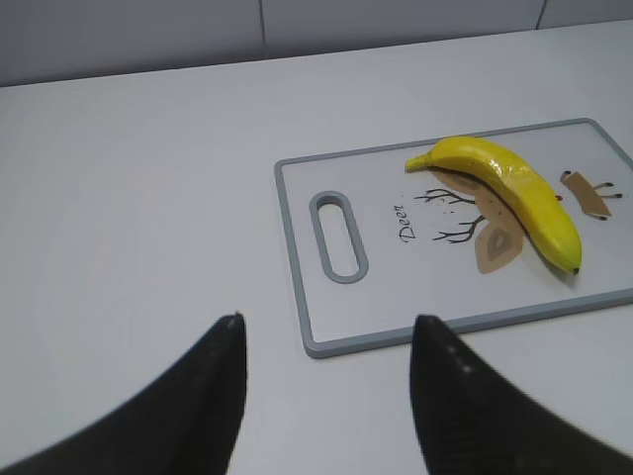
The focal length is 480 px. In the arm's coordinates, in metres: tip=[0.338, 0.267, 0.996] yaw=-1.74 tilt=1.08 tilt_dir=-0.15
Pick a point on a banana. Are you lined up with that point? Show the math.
Banana: at (482, 158)
Where the gripper would land if lowered vertically: below the image
Error right in the image: about 0.146 m
Error up in the image: about 0.301 m
Image right, in the arm's axes = (cos(yaw), sin(yaw)) = (cos(-1.74), sin(-1.74)) = (-0.168, -0.986)
Image up, in the arm's axes = (-sin(yaw), cos(yaw)) = (0.986, -0.168)
Move = error right * image right + error up * image up = 0.146 * (-0.168, -0.986) + 0.301 * (0.986, -0.168) = (0.272, -0.195) m
Goal = tip + move = (0.338, 0.267) + (0.272, -0.195) = (0.610, 0.072) m
Distance to move = sqrt(0.272^2 + (-0.195)^2) = 0.335 m
Lined up (within 0.02 m)? 0.335 >= 0.02, so no
